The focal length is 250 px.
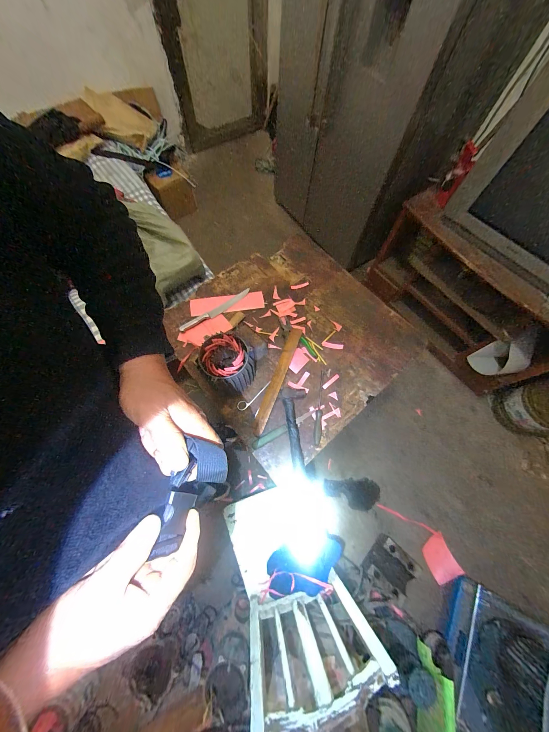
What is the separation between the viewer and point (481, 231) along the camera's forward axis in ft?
3.636

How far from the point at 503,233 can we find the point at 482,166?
0.944 ft

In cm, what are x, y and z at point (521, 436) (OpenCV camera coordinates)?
(137.2, 38.9, 138.6)

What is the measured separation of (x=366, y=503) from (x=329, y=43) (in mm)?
1570

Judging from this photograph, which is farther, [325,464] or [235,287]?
[325,464]

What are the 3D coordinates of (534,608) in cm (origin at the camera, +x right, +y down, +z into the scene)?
(114.0, 106.3, 109.3)

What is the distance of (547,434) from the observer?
1.397 meters

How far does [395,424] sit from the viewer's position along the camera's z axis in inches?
55.05

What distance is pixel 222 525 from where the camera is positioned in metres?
1.209

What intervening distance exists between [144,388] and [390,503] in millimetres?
1398

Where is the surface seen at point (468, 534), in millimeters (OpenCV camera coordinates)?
(949, 824, 1220)

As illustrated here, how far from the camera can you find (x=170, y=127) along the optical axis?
2054 millimetres

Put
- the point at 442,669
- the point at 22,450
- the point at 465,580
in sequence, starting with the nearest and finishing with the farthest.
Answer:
the point at 22,450 → the point at 442,669 → the point at 465,580

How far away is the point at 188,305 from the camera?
36.96 inches

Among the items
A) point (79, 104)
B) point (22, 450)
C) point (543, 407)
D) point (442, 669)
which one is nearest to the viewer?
point (22, 450)

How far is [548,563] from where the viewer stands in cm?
120.0

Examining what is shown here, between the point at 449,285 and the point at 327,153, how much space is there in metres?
0.895

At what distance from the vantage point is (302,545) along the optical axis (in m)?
0.830

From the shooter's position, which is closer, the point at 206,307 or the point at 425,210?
the point at 206,307

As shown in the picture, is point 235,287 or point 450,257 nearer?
point 235,287

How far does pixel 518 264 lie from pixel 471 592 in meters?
1.390

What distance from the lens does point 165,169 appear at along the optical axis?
1.792 meters

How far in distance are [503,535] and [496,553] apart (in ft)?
0.354
